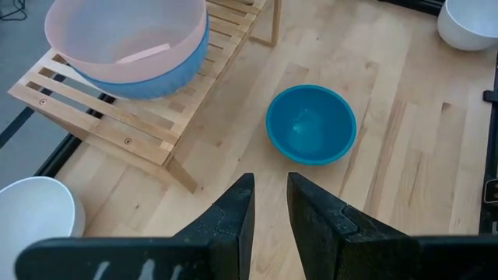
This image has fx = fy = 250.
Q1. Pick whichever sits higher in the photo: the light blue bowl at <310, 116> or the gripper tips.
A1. The light blue bowl at <310, 116>

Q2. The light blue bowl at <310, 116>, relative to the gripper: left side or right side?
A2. Right

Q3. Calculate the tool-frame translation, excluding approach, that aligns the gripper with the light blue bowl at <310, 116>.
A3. Right 105 millimetres, then down 65 millimetres

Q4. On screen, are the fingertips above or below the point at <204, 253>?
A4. Above

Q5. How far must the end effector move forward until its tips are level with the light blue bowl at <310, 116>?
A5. 388 millimetres

